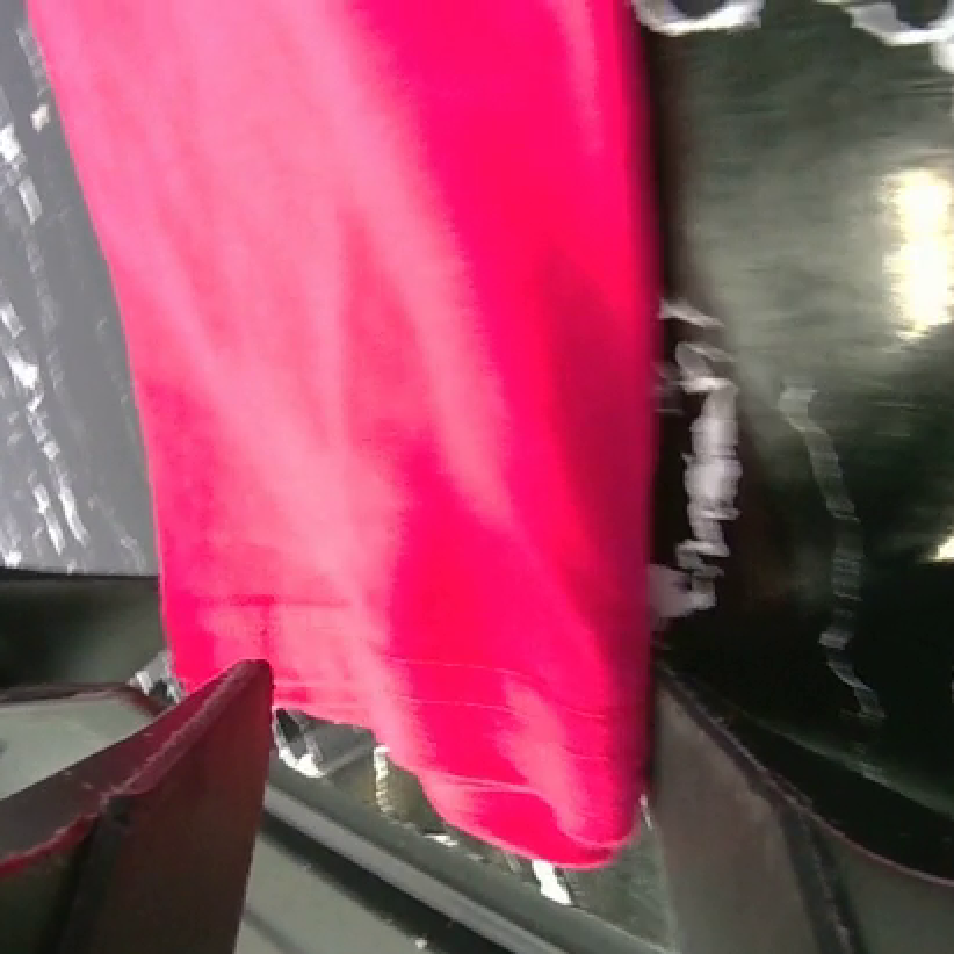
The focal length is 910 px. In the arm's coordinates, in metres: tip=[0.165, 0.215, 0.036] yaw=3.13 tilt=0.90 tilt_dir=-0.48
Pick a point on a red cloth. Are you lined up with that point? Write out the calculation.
Red cloth: pixel (374, 219)
Where the gripper would land if it went straight down: (486, 667)
Offset right in the image ≈ -0.024 m
Offset up in the image ≈ 0.069 m
Image right, in the arm's axes = (cos(yaw), sin(yaw)) = (cos(3.13), sin(3.13)) = (-1.000, 0.012)
Image up, in the arm's axes = (-sin(yaw), cos(yaw)) = (-0.012, -1.000)
Move = offset right × image right + offset up × image up = -0.024 × (-1.000, 0.012) + 0.069 × (-0.012, -1.000) = (0.023, -0.069) m
Goal = tip + move = (0.165, 0.215) + (0.023, -0.069) = (0.188, 0.146) m
Distance to move = √(0.023² + (-0.069)²) = 0.073 m
Lined up (within 0.02 m)? 0.073 ≥ 0.02, so no
